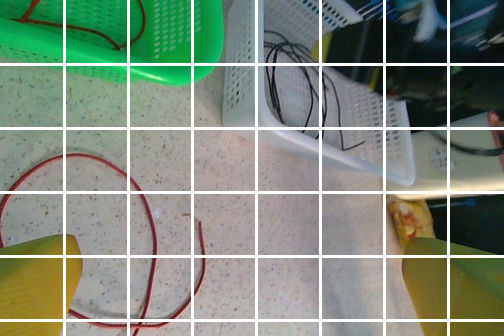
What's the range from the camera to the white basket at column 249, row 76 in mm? 337 mm
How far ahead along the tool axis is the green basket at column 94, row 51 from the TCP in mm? 149 mm
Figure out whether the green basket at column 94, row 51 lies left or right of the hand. Left
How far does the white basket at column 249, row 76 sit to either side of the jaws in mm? Right 8 mm
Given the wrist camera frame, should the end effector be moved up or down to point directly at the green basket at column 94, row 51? Up
